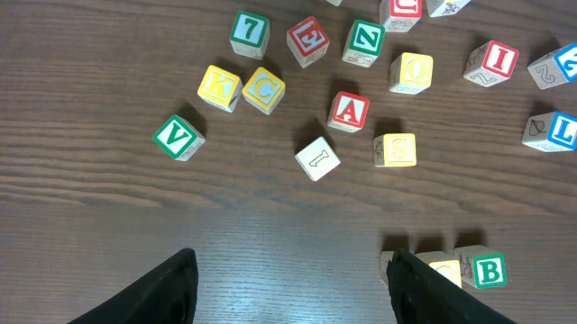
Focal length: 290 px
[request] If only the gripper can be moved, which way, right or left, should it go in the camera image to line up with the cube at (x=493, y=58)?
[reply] right
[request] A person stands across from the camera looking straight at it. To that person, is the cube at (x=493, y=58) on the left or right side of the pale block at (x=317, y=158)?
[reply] left
